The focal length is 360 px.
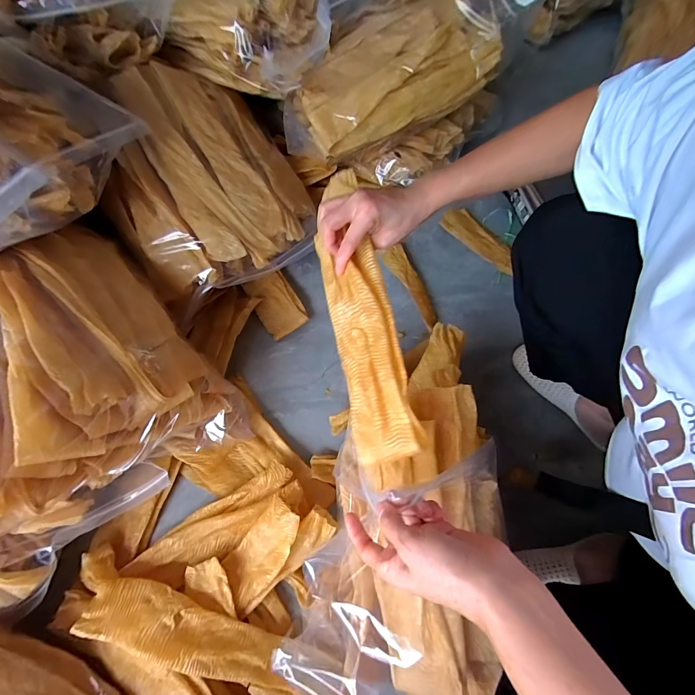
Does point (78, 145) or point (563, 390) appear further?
point (563, 390)

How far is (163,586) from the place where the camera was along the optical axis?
51.5cm

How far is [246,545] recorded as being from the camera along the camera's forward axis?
0.547 m

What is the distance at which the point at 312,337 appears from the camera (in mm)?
708

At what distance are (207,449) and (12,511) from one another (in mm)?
228

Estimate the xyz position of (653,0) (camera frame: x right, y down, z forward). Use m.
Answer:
(0.744, -0.843, 0.867)

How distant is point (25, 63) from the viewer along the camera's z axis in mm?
467

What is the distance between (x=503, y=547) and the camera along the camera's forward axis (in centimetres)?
26.2

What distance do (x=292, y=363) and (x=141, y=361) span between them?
0.282 m

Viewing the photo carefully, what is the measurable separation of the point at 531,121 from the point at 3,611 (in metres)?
0.876

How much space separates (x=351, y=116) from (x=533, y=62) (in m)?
0.727

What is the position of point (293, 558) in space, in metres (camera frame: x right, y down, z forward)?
(-0.080, 0.310, 0.525)

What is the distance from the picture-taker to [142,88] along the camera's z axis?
609 mm

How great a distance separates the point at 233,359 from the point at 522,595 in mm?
557

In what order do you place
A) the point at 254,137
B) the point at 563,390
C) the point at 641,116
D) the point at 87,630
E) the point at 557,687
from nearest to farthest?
the point at 557,687
the point at 641,116
the point at 87,630
the point at 563,390
the point at 254,137

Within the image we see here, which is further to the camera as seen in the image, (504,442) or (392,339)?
(504,442)

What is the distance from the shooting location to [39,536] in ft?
1.494

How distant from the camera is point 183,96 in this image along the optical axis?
2.091 ft

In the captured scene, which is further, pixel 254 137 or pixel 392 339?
pixel 254 137

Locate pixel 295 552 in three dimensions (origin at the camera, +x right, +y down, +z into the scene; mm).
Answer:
(-76, 301, 527)

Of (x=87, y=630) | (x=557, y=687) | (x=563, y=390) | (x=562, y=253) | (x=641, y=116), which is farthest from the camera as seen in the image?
(x=563, y=390)

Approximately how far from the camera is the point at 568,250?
39.4 centimetres

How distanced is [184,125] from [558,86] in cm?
109.3
